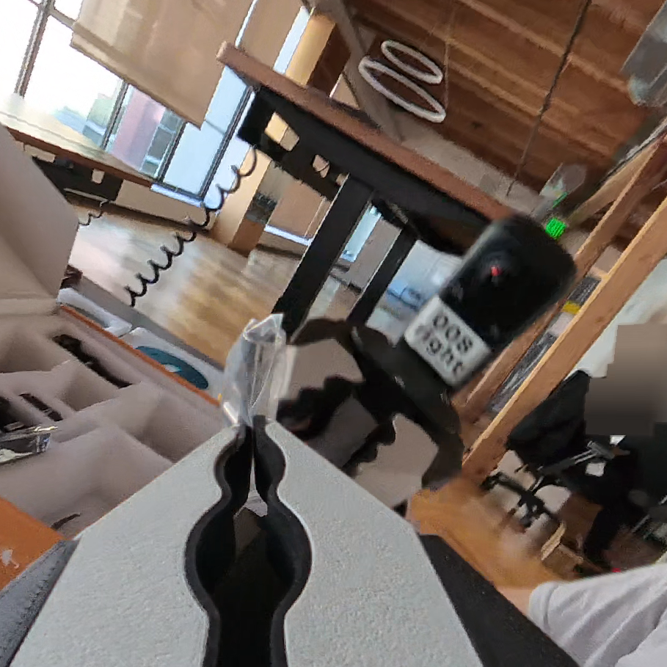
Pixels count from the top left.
Prompt: Give me the range from the camera to point x=164, y=318. I need it in centimetres.
Response: 378

Prompt: What depth would a depth sensor at the camera report for point x=312, y=92 (centimetres)?
Response: 130

Prompt: I'd like to know the distance between point x=657, y=511 and point x=164, y=318. I need it in centimetres.
Response: 362

Prompt: i need the depth for point x=246, y=420
I need it in centimetres.
Response: 14

Prompt: Report the depth value at point x=499, y=319. I need it in centimetres.
Response: 30

Prompt: depth of point x=657, y=511
I need it in centimetres.
Response: 427

Prompt: How far into the scene is point x=373, y=523, counting from the camera (centimetres)?
Response: 10

Prompt: How far would I have to move to get from point x=499, y=319 to point x=373, y=523 in a straight line (centimetres)?
Response: 22

